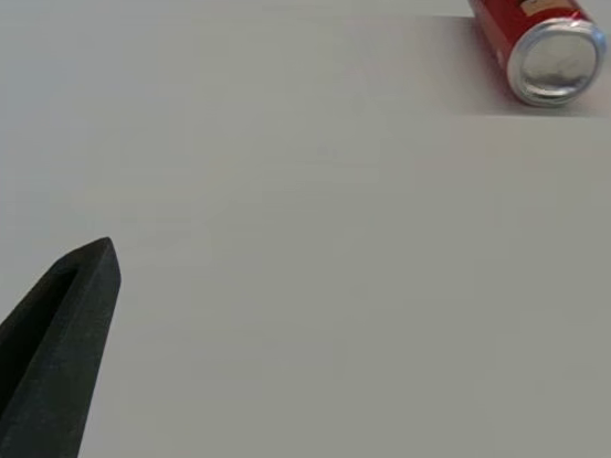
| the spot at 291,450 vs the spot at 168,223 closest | the spot at 291,450 |
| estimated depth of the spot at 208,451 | 23 cm |
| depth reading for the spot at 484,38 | 52 cm |
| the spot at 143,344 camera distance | 27 cm |
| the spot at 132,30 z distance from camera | 49 cm |
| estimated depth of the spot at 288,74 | 45 cm |
